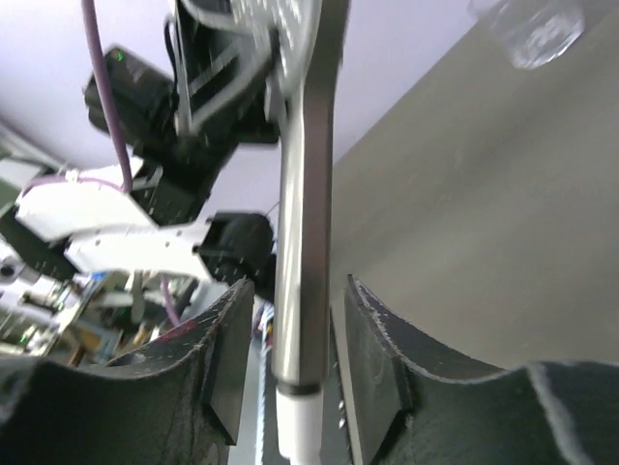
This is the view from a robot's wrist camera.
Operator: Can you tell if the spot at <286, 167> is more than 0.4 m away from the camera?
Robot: No.
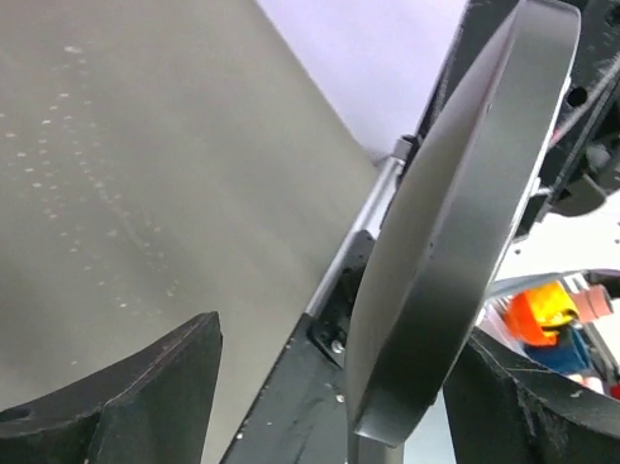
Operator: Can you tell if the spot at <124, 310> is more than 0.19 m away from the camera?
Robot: Yes.
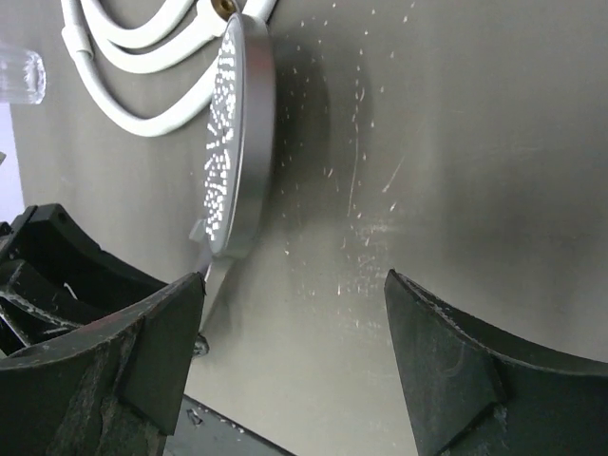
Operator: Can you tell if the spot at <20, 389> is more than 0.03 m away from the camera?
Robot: Yes.
